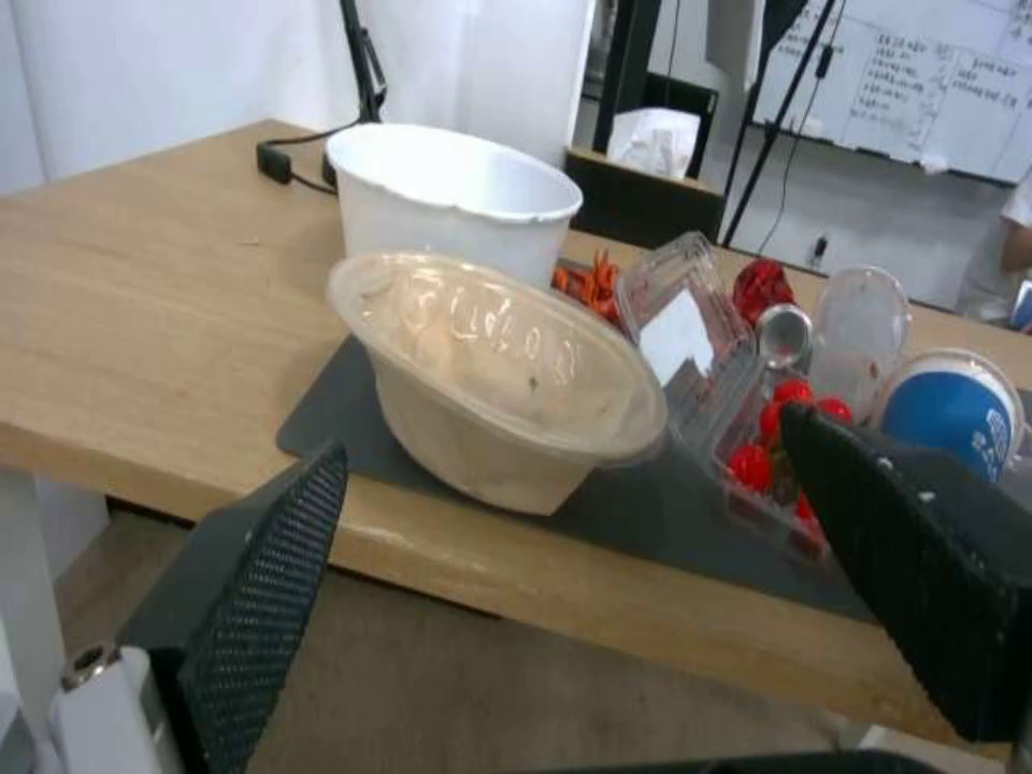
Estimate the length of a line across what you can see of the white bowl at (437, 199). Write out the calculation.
True size ≈ 17.5 cm
Endpoints: (338, 183), (569, 221)
Apparent size = √((569 − 338)² + (221 − 183)²) = 234 px
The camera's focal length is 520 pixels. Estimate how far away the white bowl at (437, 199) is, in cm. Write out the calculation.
Distance = focal length × true size ÷ apparent size = 520 × 17.5 ÷ 234 = 38.9 cm
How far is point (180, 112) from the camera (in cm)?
82.7
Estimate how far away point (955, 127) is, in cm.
226.8
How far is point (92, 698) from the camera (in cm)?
6.4
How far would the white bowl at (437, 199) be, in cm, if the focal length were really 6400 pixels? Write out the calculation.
Distance = focal length × true size ÷ apparent size = 6400 × 17.5 ÷ 234 = 478.6 cm
